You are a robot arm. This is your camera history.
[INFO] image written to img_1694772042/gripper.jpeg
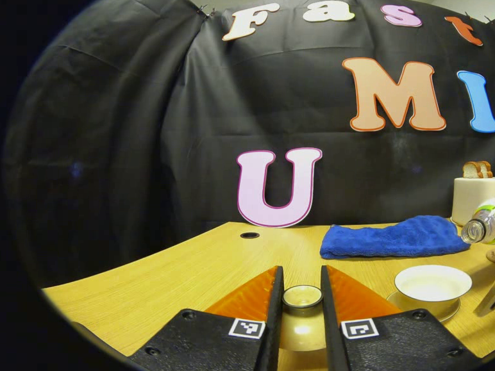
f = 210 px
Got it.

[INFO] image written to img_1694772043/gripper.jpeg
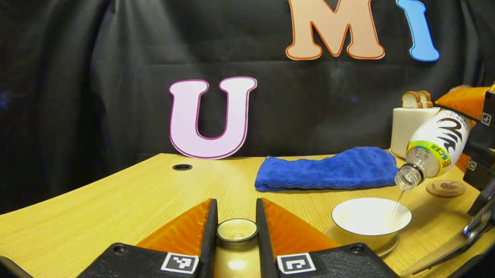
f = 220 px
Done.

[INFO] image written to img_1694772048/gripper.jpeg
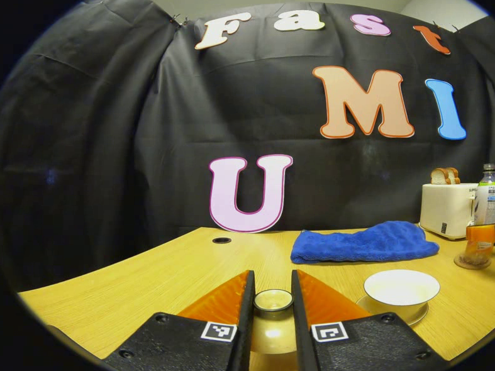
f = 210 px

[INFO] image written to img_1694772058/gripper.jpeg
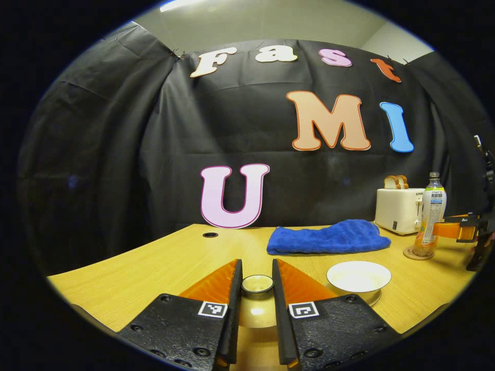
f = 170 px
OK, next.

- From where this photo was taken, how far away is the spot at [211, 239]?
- 50 centimeters
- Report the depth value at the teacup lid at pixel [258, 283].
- 11 centimeters
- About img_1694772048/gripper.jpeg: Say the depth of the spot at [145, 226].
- 67 centimeters
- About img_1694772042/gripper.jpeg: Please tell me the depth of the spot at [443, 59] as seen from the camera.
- 38 centimeters
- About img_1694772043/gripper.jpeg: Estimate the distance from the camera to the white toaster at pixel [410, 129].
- 48 centimeters
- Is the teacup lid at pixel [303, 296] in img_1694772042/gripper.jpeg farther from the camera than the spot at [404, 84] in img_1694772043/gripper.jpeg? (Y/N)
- N
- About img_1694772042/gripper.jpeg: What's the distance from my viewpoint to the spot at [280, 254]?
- 42 centimeters
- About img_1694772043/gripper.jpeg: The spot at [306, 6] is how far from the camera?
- 60 centimeters
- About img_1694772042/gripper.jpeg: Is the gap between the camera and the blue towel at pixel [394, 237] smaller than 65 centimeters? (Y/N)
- Y
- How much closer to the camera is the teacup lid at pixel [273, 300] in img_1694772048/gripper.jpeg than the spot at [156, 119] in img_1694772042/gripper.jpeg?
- 55 centimeters
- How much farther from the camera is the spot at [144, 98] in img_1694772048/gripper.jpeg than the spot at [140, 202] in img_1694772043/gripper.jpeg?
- 34 centimeters
